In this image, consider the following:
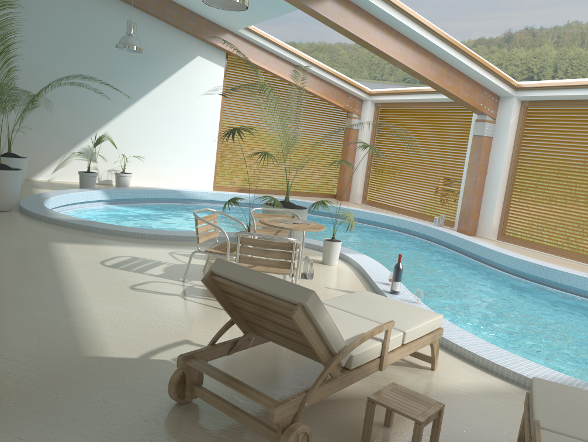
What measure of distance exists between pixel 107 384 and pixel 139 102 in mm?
10703

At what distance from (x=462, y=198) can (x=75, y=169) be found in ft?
29.9

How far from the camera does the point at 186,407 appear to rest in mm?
2946

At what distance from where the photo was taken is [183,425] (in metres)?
2.76

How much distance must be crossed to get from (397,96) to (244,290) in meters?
12.4

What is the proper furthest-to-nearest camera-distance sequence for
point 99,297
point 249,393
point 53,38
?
1. point 53,38
2. point 99,297
3. point 249,393

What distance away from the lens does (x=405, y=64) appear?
32.1 feet

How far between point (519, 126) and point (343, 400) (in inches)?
371

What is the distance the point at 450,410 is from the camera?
10.8ft

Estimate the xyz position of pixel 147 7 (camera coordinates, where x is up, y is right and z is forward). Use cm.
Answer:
(498, -343, 1208)

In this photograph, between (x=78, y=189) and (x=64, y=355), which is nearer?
(x=64, y=355)

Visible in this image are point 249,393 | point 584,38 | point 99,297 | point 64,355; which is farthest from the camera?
point 584,38

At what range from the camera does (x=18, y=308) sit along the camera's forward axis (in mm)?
4112

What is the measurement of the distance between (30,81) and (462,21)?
14.6 meters

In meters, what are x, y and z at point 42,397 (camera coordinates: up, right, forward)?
(-0.97, -1.39, 2.87)

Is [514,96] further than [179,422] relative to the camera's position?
Yes

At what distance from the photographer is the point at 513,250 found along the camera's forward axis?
33.2 feet

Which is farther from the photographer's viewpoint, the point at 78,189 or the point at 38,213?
the point at 78,189

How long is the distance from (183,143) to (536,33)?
40.6 ft

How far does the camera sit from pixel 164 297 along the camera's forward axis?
4.81m

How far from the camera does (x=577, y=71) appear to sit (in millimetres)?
16625

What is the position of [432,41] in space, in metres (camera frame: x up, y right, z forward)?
(3.29, 2.55, 9.52)

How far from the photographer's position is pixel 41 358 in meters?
3.32
